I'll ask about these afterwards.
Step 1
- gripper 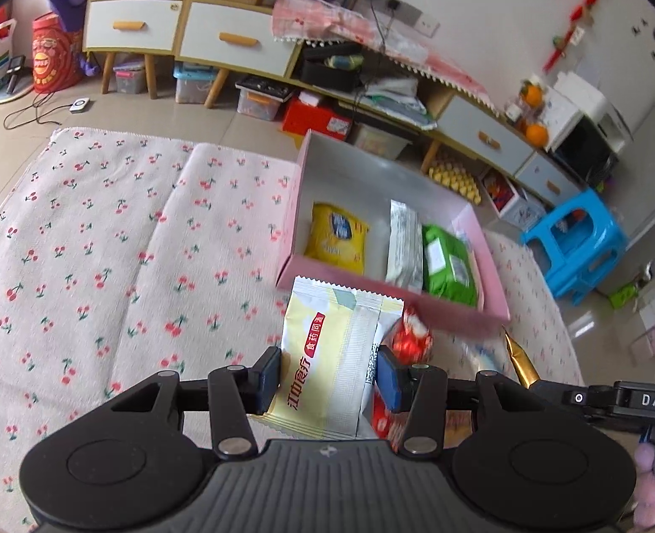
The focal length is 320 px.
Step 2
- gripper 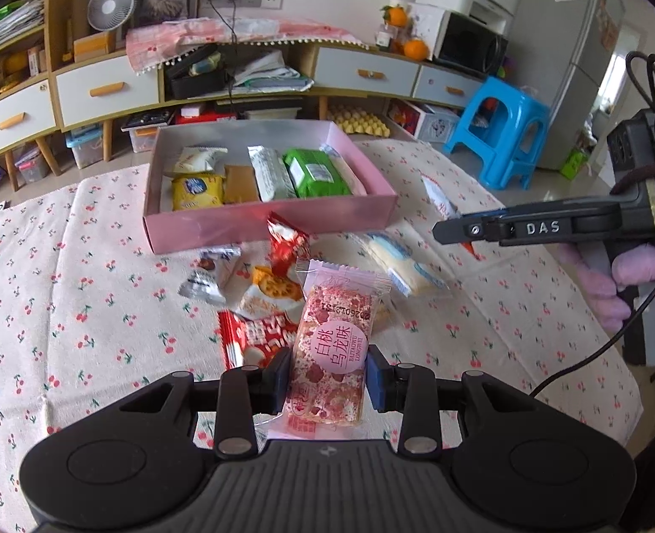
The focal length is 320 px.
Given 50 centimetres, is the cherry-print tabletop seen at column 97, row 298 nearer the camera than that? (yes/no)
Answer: yes
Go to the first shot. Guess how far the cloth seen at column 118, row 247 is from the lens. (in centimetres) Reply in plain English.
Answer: Maybe 22.0 centimetres.
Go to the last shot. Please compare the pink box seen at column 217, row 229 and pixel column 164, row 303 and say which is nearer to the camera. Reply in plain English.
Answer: Pixel column 164, row 303, I think.
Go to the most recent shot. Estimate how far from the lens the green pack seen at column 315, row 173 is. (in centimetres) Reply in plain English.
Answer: The depth is 31.4 centimetres.
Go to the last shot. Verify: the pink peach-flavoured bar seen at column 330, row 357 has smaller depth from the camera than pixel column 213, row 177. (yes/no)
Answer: yes
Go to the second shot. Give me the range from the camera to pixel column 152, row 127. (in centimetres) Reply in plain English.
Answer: That's 89.3 centimetres.
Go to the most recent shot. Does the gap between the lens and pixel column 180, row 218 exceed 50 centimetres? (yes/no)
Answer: no
